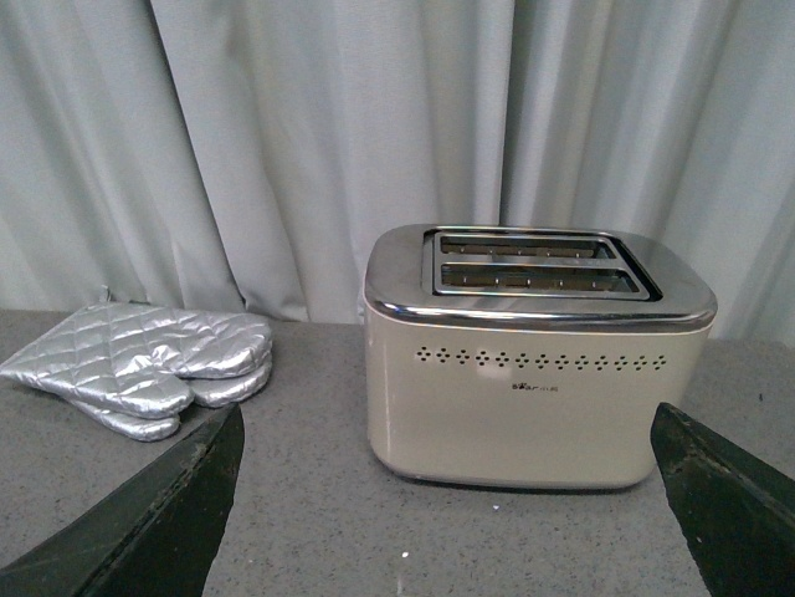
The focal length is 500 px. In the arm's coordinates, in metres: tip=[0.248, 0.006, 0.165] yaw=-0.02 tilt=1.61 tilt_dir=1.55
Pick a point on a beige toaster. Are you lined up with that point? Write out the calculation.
Beige toaster: at (528, 351)
Spot straight below the gripper: below the picture
Offset right in the picture ≈ 0.076 m
Offset up in the picture ≈ 0.201 m
Picture right, in the arm's axes = (cos(yaw), sin(yaw)) = (cos(-0.02), sin(-0.02)) = (1.000, -0.020)
Picture up, in the arm's axes = (-sin(yaw), cos(yaw)) = (0.020, 1.000)
Move = offset right × picture right + offset up × picture up = 0.076 × (1.000, -0.020) + 0.201 × (0.020, 1.000) = (0.080, 0.199) m
New position = tip + move = (0.248, 0.006) + (0.080, 0.199) = (0.328, 0.205) m
Distance to move = √(0.080² + 0.199²) = 0.214 m
Lined up (within 0.02 m)? 0.214 ≥ 0.02, so no
